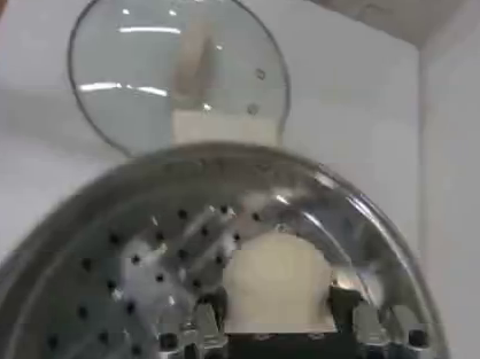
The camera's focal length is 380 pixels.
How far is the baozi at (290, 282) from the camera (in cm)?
21.1
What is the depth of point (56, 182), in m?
0.417
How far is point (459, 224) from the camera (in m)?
0.504
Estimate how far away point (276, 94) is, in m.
0.537
